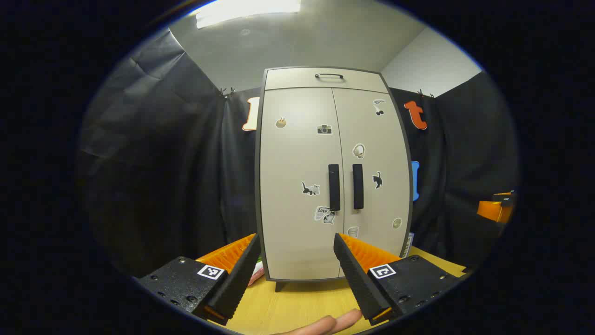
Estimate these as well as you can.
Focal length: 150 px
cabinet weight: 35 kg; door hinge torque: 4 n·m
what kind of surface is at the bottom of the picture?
a yellowish wood-look surface
How much distance separates the camera from the surface at (361, 82)?
Depth: 452 mm.
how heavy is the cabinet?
the cabinet weighs 35 kg.
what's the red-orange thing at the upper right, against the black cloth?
it's a red-orange shape that looks like a letter t.
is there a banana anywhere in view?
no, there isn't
